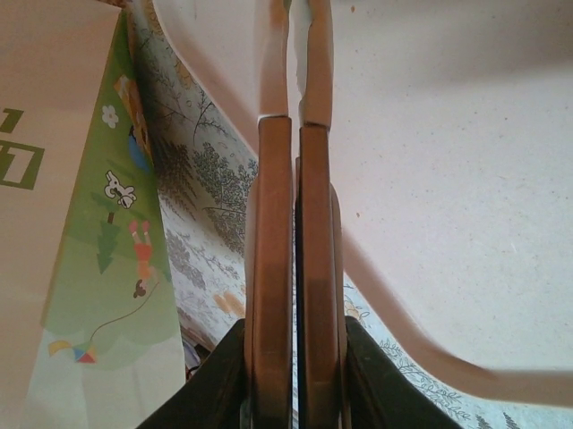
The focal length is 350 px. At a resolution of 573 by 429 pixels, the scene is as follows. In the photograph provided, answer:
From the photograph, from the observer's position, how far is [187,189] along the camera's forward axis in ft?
1.048

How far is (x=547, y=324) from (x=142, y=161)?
0.808 ft

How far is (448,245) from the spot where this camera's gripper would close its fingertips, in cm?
8.5

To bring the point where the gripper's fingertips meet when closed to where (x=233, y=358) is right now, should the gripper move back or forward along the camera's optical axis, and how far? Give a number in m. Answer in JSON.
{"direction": "back", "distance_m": 0.027}

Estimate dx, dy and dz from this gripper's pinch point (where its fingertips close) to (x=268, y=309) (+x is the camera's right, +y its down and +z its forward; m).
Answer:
(-0.006, -0.013, -0.023)

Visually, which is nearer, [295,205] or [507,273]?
[295,205]

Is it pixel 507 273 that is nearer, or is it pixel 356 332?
pixel 356 332

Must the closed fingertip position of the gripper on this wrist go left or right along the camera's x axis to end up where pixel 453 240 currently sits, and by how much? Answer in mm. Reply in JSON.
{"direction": "right", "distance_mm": 66}

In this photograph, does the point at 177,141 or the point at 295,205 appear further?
the point at 177,141

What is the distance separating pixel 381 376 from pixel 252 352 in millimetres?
26

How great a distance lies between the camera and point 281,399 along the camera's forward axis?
0.227 ft

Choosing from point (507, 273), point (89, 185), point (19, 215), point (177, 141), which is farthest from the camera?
point (177, 141)

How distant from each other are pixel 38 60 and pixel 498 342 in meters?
0.276

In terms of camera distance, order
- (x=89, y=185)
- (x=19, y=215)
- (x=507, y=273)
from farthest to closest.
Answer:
(x=89, y=185) → (x=19, y=215) → (x=507, y=273)

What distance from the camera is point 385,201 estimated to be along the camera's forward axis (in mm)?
158

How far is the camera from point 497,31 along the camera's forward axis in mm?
98

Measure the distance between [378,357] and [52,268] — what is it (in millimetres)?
160

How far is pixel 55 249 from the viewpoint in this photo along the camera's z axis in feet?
0.543

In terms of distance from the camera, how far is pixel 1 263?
154mm

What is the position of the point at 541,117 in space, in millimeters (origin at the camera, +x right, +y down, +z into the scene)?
(74, -29, 101)

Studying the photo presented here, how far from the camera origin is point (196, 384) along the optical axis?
6.0 centimetres

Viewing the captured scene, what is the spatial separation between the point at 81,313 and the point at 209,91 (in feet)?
0.441

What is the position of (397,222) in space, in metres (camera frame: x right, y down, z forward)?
(0.050, 0.002, 0.159)

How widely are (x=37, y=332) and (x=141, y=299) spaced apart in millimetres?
72

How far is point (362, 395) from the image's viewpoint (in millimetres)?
62

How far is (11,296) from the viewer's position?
15.2 cm

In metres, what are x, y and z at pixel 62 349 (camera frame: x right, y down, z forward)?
(-0.107, 0.062, 0.164)
